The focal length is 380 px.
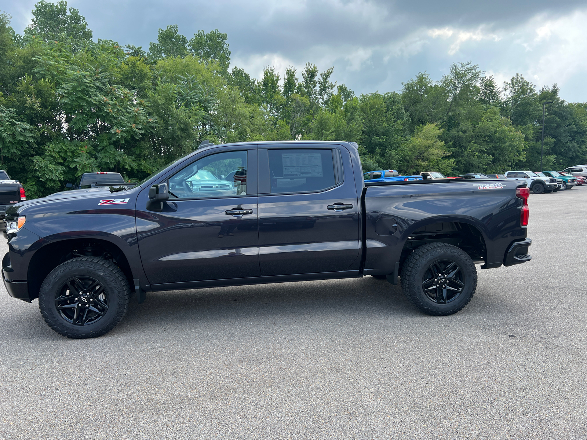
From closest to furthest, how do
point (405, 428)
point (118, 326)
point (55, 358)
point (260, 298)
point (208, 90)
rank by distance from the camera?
point (405, 428), point (55, 358), point (118, 326), point (260, 298), point (208, 90)

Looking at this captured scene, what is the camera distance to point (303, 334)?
149 inches

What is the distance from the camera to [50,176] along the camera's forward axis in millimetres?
17750

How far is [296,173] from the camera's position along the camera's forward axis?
13.5ft

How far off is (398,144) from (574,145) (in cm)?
3952

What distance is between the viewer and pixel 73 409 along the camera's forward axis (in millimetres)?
2619

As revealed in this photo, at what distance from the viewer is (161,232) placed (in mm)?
3803

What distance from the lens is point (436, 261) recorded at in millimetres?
4164

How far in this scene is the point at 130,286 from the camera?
159 inches

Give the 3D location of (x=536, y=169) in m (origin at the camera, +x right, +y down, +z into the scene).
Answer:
(37.67, -7.89, 58.56)

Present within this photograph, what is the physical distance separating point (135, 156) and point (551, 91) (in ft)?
234

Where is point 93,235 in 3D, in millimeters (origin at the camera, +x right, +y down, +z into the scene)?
(-1962, 153, 3705)

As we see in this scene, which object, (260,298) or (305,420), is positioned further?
(260,298)

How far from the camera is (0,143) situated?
16844 mm

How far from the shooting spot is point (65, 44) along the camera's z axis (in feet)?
76.5

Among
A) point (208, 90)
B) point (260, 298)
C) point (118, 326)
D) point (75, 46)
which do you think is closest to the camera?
point (118, 326)

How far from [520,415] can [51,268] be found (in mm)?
4506

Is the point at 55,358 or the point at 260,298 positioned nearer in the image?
the point at 55,358

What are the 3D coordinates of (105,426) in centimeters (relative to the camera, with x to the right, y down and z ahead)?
(-121, 133, 243)

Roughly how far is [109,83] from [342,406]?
73.4ft

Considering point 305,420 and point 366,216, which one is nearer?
point 305,420

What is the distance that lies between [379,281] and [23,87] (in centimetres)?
2130

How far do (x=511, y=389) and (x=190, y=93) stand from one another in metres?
23.2
